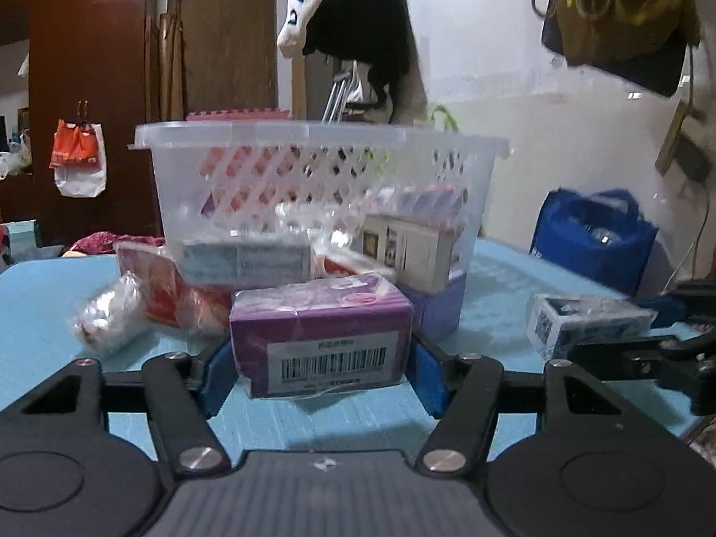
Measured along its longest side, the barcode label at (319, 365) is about 4 centimeters.
